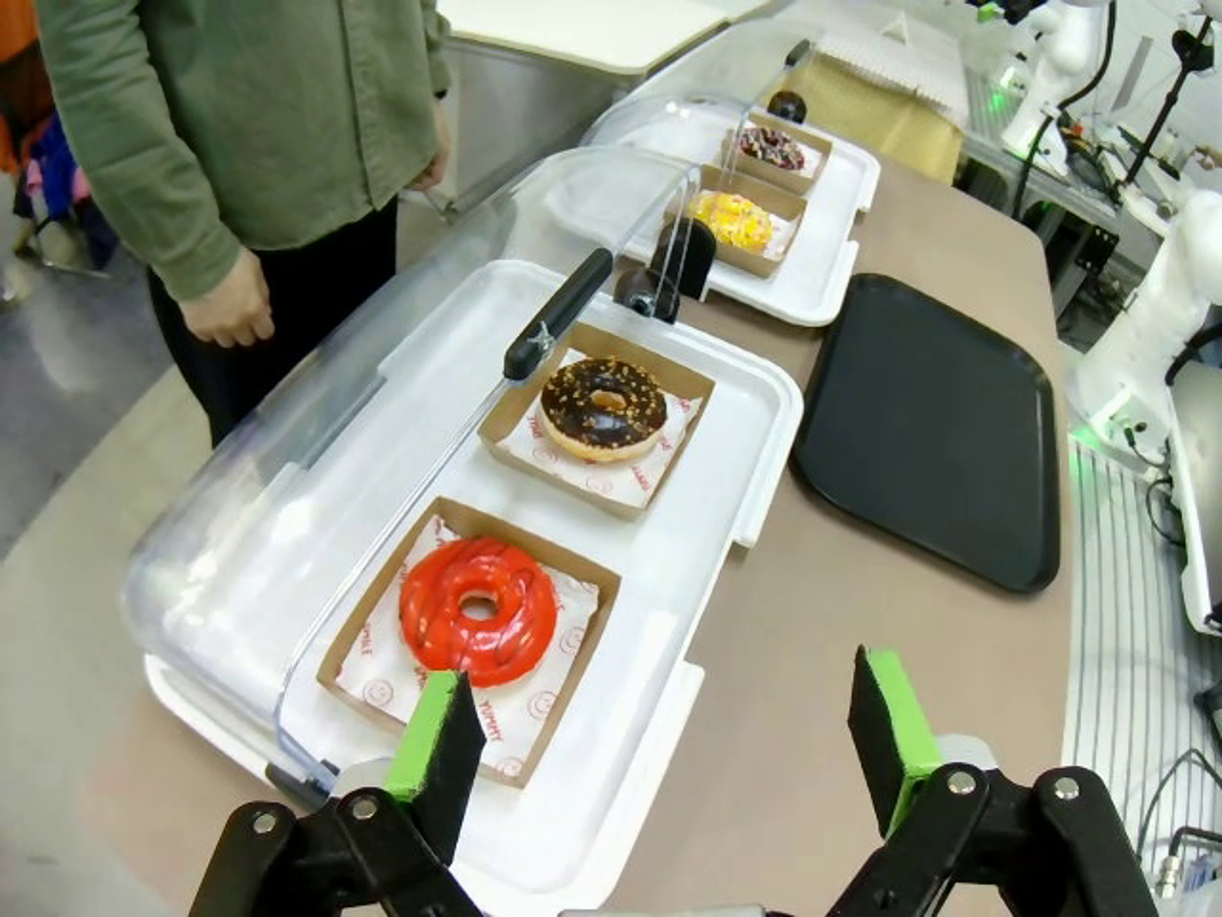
<question>Suppose a laser rangefinder on the camera measures both. Which reflection returns later, the black handle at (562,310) or the chocolate donut at (600,402)?</question>
<answer>The chocolate donut.</answer>
<question>Would someone who claims the black tray at (927,438) lies right of the image centre be mistaken?</question>
<answer>No.</answer>
<question>Dragging both straight at the camera, does the chocolate donut at (600,402) reach it after the black handle?</question>
<answer>Yes.</answer>
<question>Splitting the image down the middle, would the left piece hold less or more of the black tray at (927,438) than the right piece?</question>
<answer>Less.</answer>
